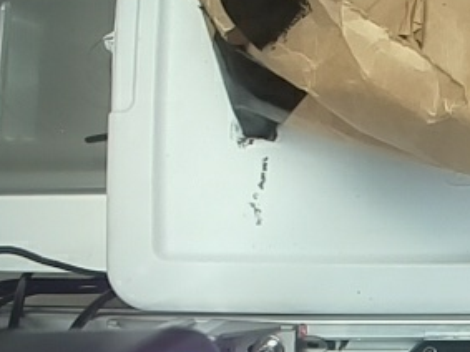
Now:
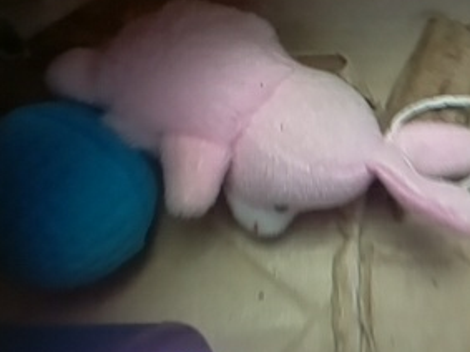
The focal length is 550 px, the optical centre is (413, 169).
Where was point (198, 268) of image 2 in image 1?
out of view
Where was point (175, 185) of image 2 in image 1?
out of view
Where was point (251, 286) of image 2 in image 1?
out of view
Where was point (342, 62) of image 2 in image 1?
out of view
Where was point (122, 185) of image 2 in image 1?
out of view
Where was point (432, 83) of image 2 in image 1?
out of view
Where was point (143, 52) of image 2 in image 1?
out of view
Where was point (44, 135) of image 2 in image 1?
out of view
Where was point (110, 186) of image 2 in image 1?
out of view
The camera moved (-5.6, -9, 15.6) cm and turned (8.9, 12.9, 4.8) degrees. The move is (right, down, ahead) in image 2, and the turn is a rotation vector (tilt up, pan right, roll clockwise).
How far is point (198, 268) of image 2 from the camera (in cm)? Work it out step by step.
Match in image 1: out of view, so can't triangulate
Depth by eye ≈ 14.0 cm
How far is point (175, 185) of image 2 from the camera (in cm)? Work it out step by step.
Match in image 1: out of view, so can't triangulate
Depth by eye ≈ 11.4 cm
